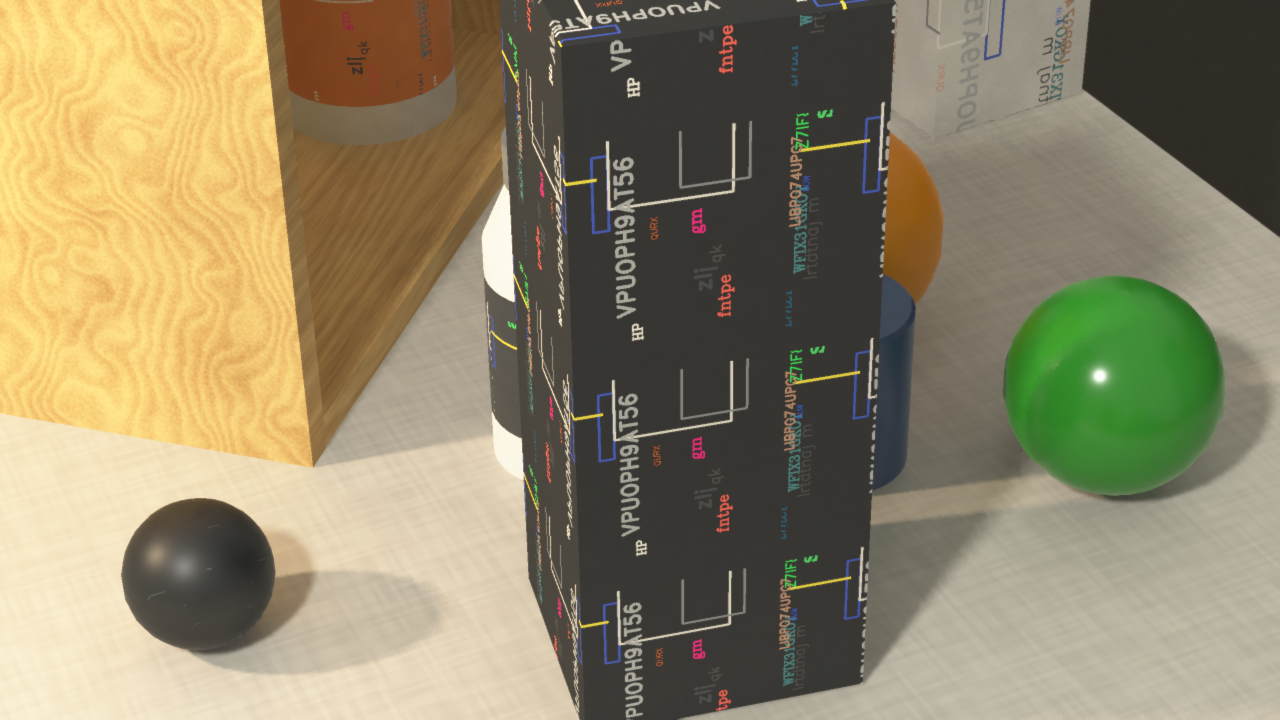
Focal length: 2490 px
Give me the depth of the ball at (1114, 385). (Unit: cm) Answer: 66.9 centimetres
How far from point (602, 327) is the ball at (1114, 385) (cm)? Answer: 17.5 centimetres
Point (602, 327) and point (476, 286): how much farther off is the second one (cm)? Answer: 24.4 centimetres
What distance is there between point (1082, 379) and point (834, 150) (cm)? Answer: 15.3 centimetres
Roughly how far is point (1062, 275) from point (829, 554) in the actual scene (cm)? Answer: 22.2 centimetres
What's the length of the vector from point (476, 286) to point (896, 203) (cm)? Answer: 14.8 centimetres
